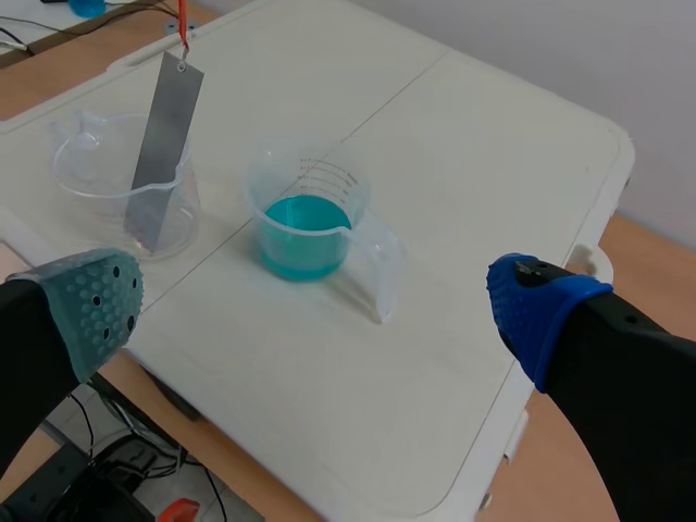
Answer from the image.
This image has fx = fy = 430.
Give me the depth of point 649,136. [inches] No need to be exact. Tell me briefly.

Point 649,136 appears at a camera distance of 25 in.

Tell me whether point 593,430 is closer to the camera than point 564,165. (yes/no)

yes

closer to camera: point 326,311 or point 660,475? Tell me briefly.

The nearer to the camera, of point 326,311 and point 660,475, is point 660,475.

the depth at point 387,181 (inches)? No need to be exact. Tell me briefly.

The range from the camera to point 387,181 is 17 in.

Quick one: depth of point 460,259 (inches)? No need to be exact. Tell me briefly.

The estimated depth of point 460,259 from the camera is 15 in.

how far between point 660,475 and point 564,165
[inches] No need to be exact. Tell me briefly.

Between point 660,475 and point 564,165, the distance is 19 in.

